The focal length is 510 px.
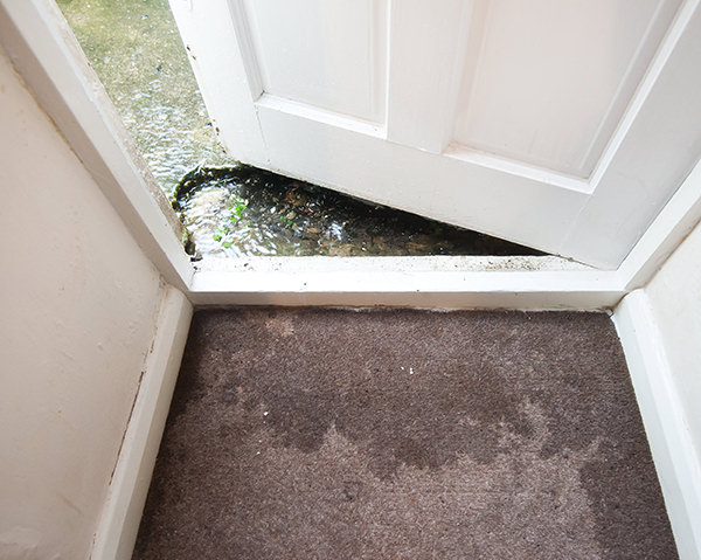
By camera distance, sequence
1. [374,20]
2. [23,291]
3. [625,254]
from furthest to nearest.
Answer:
[625,254], [374,20], [23,291]

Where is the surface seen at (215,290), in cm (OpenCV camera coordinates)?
(-31, 2, 117)

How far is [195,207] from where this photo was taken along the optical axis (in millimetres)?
1382

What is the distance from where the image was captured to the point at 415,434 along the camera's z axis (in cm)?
106

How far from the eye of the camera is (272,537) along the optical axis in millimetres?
966

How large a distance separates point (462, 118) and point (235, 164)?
70 cm

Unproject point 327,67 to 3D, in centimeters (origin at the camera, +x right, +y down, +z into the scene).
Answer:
(-5, -44, 104)

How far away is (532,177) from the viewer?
1.04 metres

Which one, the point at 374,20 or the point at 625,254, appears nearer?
the point at 374,20

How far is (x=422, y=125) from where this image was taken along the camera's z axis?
3.38ft

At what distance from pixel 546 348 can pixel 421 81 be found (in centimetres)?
64

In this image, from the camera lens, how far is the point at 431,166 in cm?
111

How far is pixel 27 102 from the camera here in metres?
0.69

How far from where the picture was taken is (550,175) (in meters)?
1.03

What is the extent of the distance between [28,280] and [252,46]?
0.67 meters

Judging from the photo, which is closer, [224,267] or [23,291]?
[23,291]

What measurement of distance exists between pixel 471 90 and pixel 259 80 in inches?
19.2

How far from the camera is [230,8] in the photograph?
1.00 m

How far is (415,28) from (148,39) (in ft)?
3.98

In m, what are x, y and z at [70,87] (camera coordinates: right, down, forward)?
(-0.41, -0.28, 0.74)

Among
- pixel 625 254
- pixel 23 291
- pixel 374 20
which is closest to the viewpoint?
pixel 23 291

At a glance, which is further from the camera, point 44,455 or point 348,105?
point 348,105

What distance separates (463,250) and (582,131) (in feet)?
1.45
